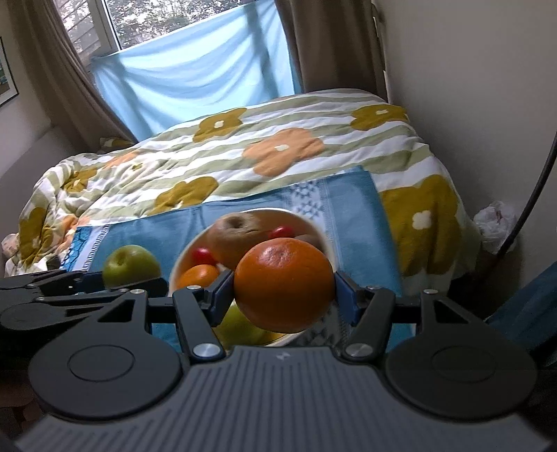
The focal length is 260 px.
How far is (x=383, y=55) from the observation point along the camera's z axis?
3.619 feet

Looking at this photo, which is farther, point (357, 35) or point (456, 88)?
point (357, 35)

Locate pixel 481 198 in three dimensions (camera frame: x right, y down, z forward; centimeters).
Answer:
(66.7, -5.7, 67.9)

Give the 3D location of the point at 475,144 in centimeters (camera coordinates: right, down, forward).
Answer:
(62.6, -22.8, 64.4)

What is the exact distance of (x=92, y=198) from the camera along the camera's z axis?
1007 mm

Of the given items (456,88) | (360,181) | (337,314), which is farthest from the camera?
(456,88)

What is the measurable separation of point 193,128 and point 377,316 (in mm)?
1339

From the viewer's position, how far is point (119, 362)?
0.045 m

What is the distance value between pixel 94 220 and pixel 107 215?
76 mm

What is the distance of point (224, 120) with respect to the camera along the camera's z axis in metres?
1.185

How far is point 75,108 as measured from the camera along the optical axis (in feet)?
4.181

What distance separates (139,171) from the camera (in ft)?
3.456

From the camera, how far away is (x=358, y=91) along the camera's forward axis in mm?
1183

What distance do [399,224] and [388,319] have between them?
0.521 m

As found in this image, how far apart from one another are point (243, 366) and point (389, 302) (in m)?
0.057

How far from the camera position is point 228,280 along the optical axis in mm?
122

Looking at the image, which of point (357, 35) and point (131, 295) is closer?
point (131, 295)

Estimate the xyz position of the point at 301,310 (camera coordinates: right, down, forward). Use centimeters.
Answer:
(0.9, 4.4, 11.5)

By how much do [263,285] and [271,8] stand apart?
1.581 m

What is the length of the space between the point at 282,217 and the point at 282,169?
1.641 feet

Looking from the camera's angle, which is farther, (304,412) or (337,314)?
(337,314)

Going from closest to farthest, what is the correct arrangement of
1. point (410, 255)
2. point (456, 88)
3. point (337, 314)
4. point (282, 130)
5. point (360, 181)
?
point (337, 314) < point (360, 181) < point (410, 255) < point (456, 88) < point (282, 130)

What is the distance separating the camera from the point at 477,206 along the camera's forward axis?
709mm
